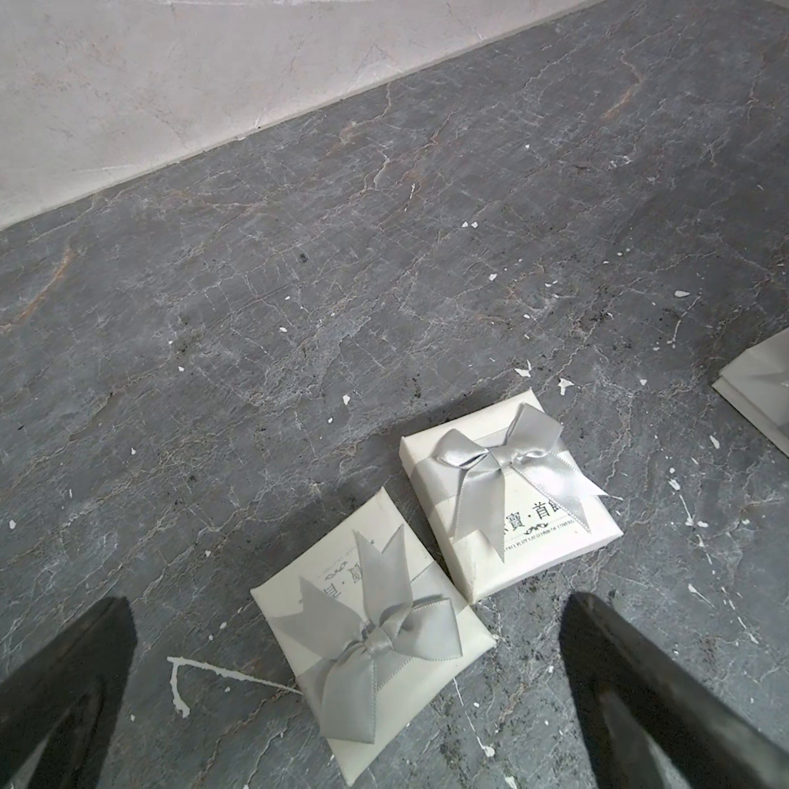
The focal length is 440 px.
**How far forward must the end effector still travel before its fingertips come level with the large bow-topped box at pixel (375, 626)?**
5.4 cm from the fingertips.

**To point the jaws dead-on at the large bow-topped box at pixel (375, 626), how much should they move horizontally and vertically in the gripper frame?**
About 1.2 cm to the right and 7.6 cm down.

